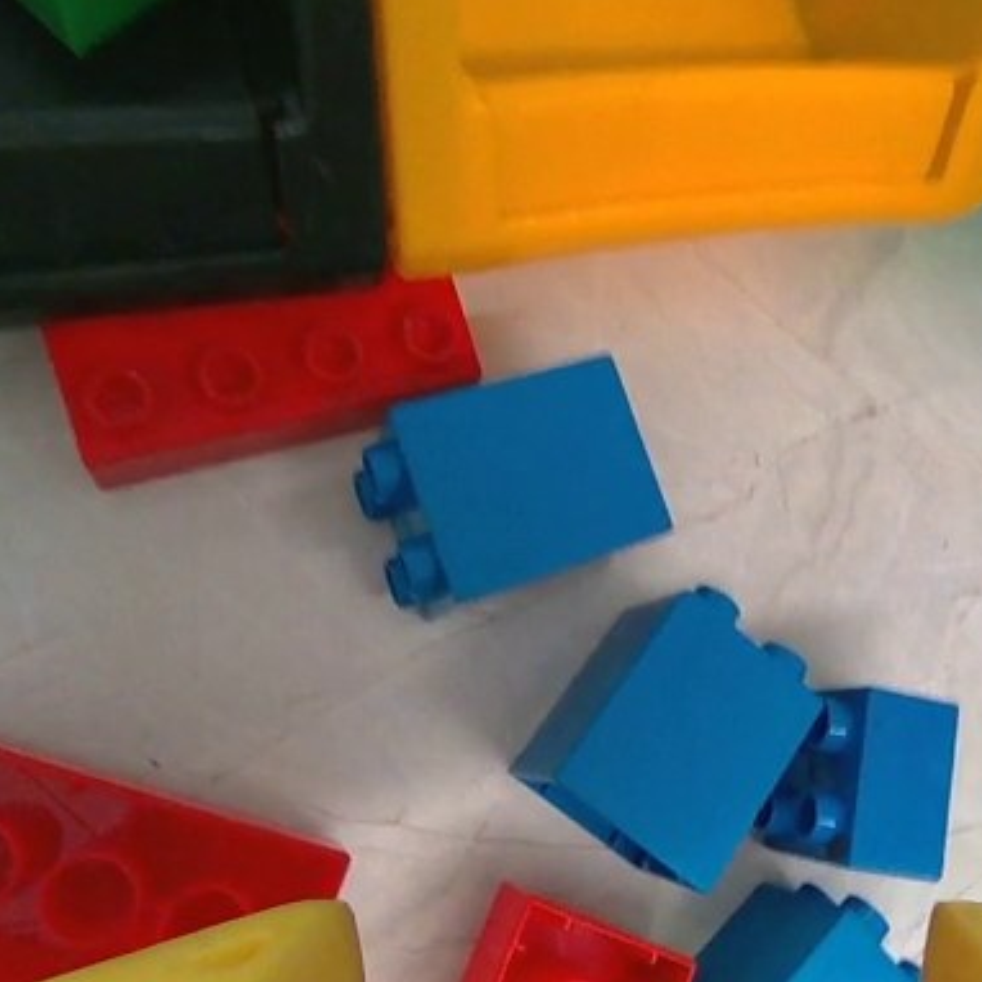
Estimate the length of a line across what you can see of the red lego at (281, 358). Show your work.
True size ≈ 6.3 cm
Edge pixels: (67, 409), (464, 315)
Apparent size = √((464 - 67)² + (409 - 315)²) = 408 px
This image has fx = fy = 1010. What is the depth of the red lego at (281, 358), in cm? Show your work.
Distance = focal length · true size / apparent size = 1010 · 6.3 / 408 = 15.6 cm
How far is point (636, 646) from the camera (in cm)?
16.6
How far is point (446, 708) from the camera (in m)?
0.180
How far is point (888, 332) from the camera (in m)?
0.225
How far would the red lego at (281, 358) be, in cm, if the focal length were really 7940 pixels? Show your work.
Distance = focal length · true size / apparent size = 7940 · 6.3 / 408 = 122.6 cm
